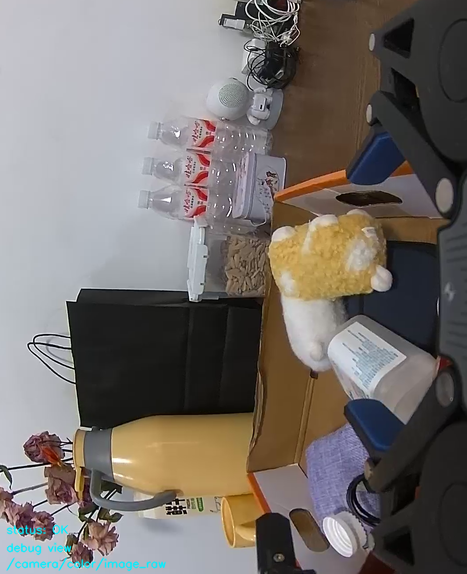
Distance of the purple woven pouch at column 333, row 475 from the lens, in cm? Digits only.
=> 23.0
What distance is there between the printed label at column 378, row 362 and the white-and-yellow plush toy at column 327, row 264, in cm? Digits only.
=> 6.7
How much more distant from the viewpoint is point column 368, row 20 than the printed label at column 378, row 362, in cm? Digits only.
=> 8.8
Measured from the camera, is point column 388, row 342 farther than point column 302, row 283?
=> No
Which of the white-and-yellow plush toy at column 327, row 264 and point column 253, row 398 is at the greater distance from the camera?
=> point column 253, row 398
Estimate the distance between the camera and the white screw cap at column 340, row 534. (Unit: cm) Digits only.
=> 19.1
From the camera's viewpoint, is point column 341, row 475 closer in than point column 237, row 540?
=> Yes
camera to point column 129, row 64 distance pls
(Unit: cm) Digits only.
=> 51.2
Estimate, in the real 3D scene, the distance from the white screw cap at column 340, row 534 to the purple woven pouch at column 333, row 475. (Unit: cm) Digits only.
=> 5.3
